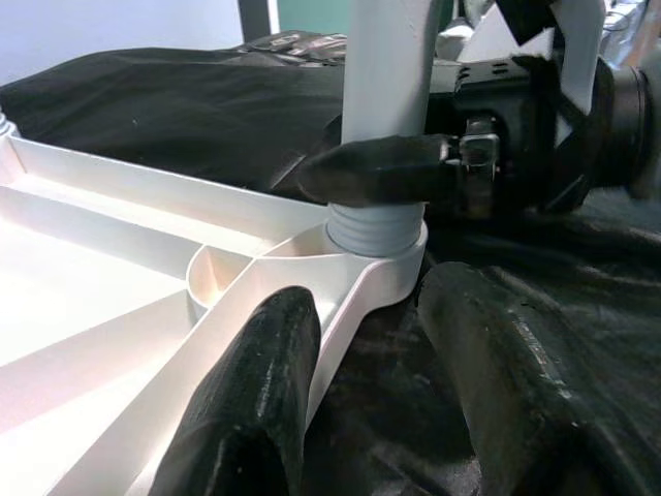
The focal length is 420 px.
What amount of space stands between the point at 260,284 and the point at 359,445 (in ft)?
0.237

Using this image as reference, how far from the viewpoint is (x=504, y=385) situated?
2.46 inches

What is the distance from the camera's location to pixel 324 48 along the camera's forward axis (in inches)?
18.86

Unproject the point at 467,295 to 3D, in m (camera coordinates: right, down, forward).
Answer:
(0.026, 0.008, 0.078)

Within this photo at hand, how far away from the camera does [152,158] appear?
29.0 centimetres

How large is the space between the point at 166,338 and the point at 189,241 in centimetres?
4.7

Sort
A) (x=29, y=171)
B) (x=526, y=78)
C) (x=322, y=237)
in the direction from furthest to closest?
(x=29, y=171)
(x=322, y=237)
(x=526, y=78)

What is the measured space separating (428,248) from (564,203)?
6.6 cm

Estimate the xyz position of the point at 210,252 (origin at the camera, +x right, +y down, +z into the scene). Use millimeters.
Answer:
(-52, 0, 177)

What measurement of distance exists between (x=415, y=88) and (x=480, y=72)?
3.1cm

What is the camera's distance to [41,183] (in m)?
0.272

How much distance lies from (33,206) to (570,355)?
0.889 ft

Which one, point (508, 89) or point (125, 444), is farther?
point (508, 89)

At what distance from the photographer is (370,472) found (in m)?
0.126

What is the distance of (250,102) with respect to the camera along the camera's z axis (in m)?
0.352

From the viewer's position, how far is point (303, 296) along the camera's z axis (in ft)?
0.297

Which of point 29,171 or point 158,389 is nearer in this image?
point 158,389

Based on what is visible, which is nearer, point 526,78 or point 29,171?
point 526,78

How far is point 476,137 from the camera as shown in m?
0.142

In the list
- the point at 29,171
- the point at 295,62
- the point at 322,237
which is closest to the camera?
the point at 322,237

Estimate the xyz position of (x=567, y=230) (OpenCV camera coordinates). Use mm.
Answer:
(125, -11, 213)

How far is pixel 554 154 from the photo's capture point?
0.147 metres

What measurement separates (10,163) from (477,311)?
31.9 cm
